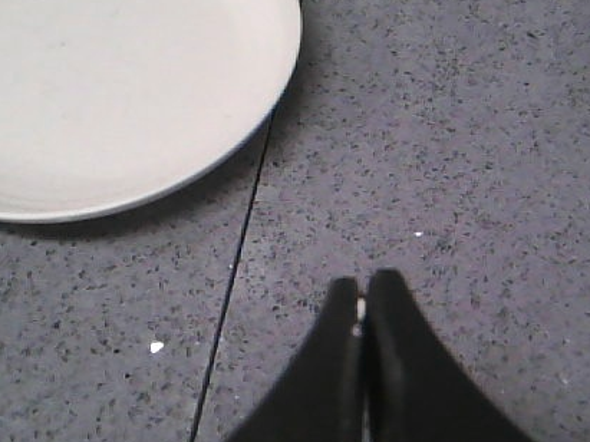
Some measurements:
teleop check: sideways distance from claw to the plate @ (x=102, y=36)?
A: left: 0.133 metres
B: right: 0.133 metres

A

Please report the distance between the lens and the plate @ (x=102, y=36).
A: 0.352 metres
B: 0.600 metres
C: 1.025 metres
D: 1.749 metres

A

